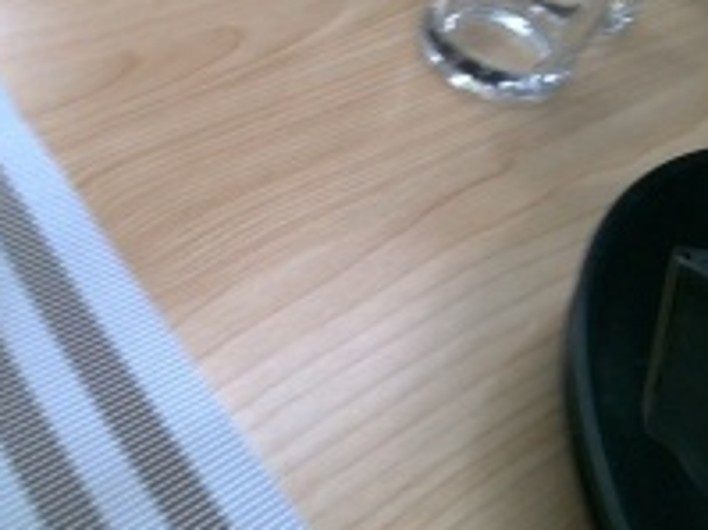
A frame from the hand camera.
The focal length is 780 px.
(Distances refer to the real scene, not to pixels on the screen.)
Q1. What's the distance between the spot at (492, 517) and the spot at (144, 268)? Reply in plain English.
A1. Measured in 3D, the distance from the spot at (492, 517) to the spot at (144, 268) is 10.5 cm.

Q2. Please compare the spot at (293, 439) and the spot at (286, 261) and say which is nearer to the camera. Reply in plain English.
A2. In the comparison between the spot at (293, 439) and the spot at (286, 261), the closer to the camera is the spot at (293, 439).

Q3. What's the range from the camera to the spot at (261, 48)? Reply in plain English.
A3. The image puts the spot at (261, 48) at a depth of 27.0 cm.

